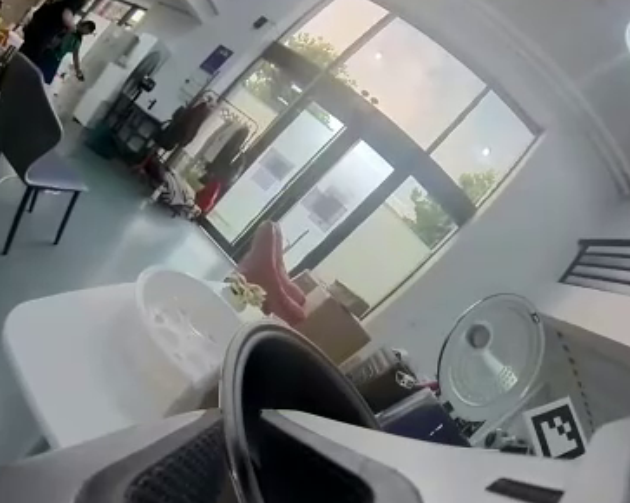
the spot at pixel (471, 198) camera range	10.8ft
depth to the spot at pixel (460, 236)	10.0ft
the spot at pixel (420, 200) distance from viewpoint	11.0ft
